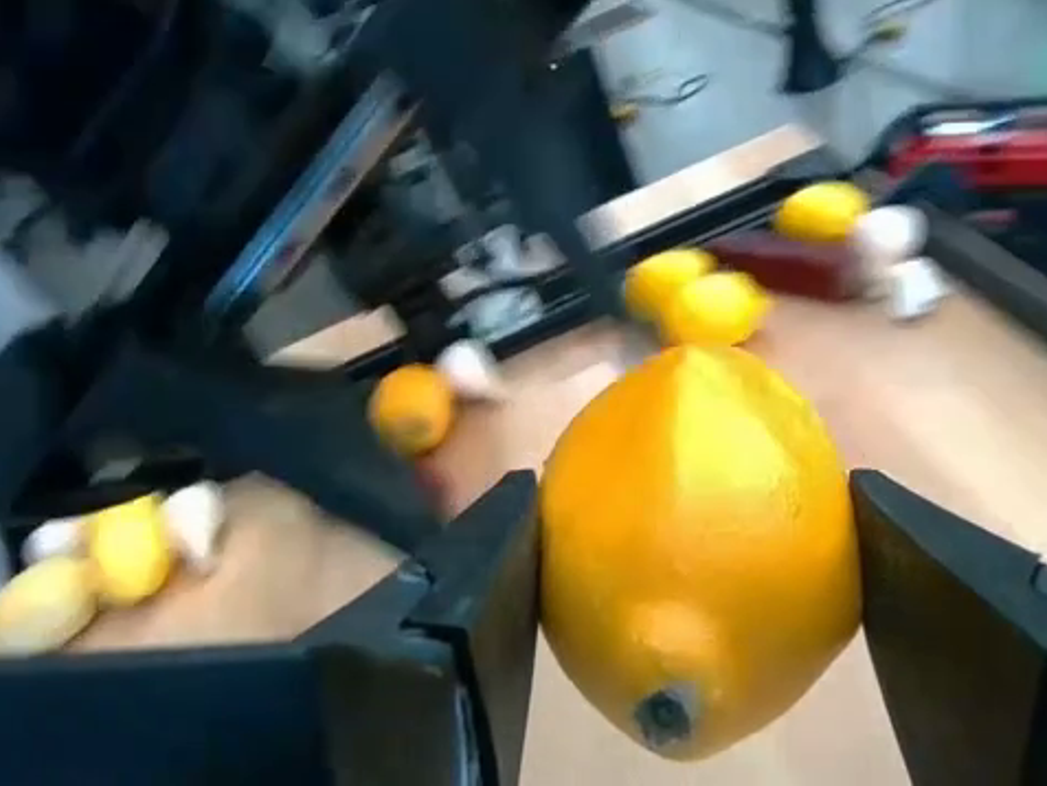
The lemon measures 0.05 metres across.
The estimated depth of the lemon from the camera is 0.09 metres.
